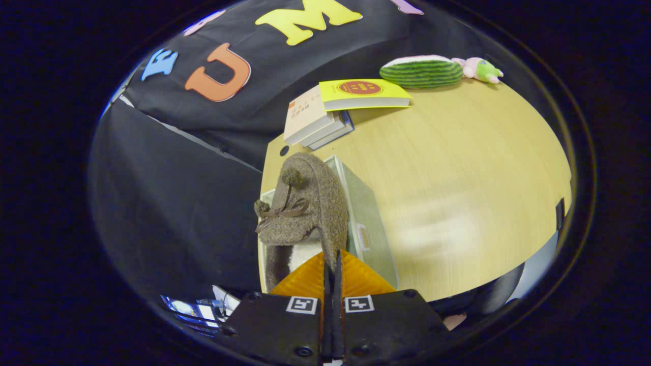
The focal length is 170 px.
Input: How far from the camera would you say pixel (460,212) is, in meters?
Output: 0.258 m
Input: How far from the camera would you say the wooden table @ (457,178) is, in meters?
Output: 0.279 m
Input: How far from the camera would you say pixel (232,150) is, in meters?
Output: 0.895 m
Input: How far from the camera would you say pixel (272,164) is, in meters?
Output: 0.724 m
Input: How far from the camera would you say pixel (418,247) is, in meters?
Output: 0.289 m
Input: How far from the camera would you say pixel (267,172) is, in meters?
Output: 0.732 m
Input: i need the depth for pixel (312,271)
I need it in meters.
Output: 0.107 m
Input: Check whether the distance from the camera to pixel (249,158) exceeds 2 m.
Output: no
